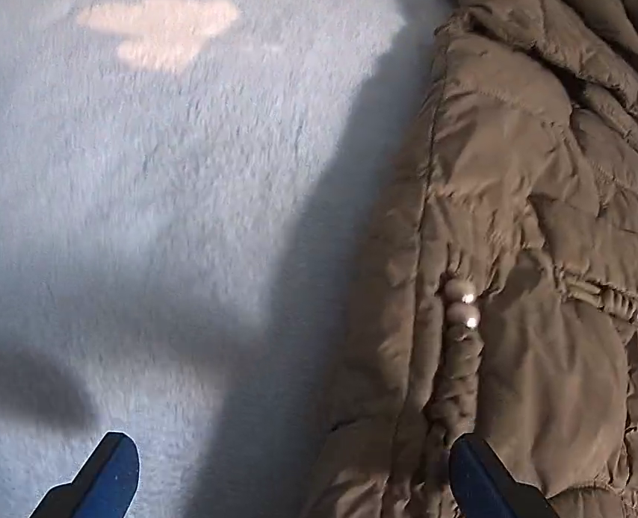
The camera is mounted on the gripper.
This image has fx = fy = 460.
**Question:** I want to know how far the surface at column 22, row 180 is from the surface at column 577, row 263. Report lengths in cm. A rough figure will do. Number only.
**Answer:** 23

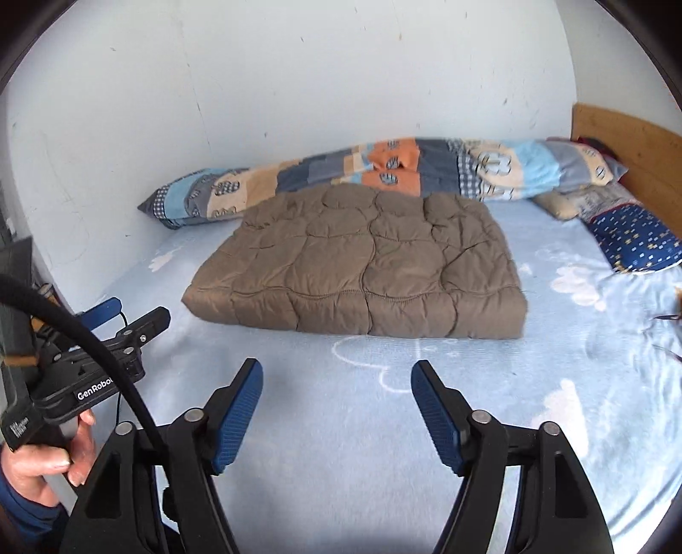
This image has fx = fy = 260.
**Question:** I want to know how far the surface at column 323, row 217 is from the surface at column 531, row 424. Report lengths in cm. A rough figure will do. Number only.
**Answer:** 40

